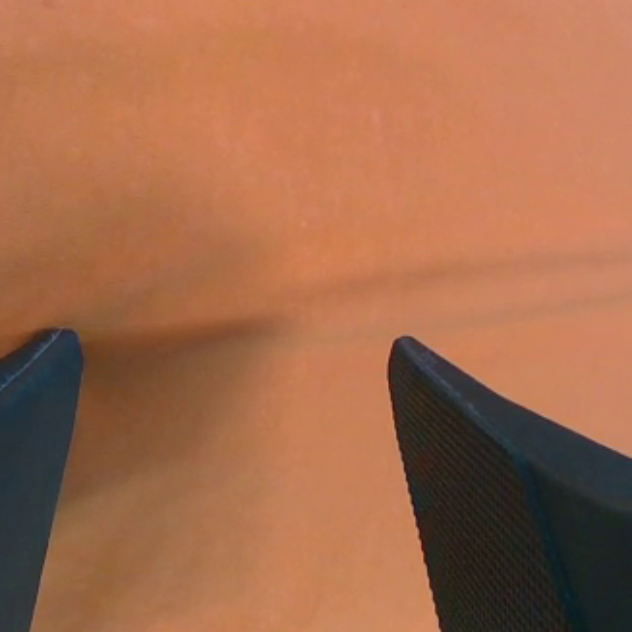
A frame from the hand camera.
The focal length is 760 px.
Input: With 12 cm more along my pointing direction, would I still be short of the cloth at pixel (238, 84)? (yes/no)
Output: no
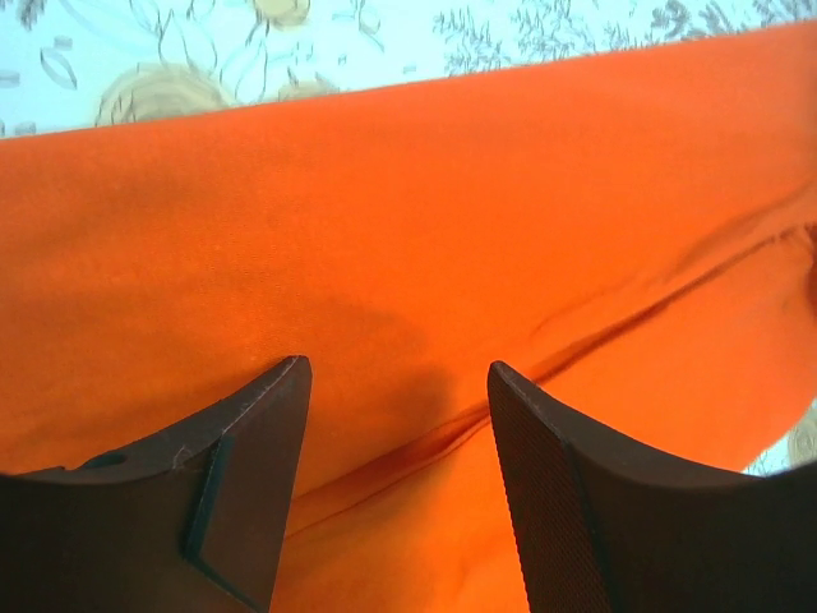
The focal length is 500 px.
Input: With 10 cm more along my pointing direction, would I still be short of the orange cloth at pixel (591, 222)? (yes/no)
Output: no
